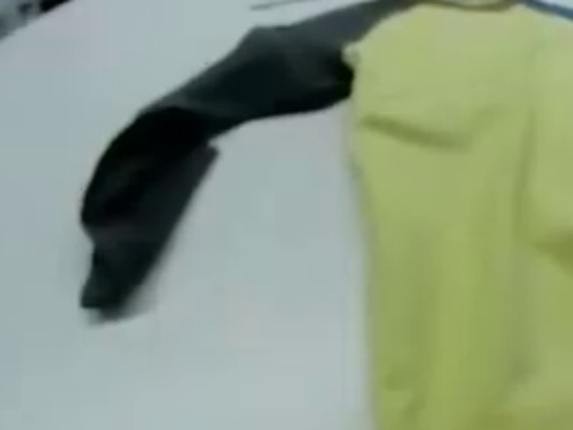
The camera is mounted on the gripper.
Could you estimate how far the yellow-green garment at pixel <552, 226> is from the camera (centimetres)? 14.9 centimetres.
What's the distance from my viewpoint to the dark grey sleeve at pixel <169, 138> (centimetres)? 22.7 centimetres.
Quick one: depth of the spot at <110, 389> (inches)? 5.7 inches.
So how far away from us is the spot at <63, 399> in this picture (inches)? 5.8 inches.
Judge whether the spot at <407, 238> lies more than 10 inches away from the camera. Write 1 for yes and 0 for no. 0
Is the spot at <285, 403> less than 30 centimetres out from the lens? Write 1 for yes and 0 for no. 1
